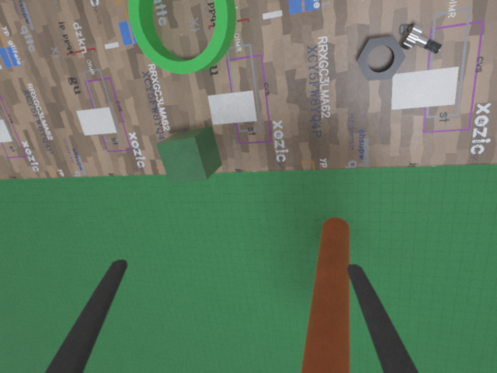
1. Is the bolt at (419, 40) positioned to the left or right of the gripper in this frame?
right
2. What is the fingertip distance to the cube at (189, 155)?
7 in
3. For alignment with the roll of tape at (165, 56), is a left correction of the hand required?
yes
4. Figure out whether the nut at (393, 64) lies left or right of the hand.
right
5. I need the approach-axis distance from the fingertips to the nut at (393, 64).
6 in
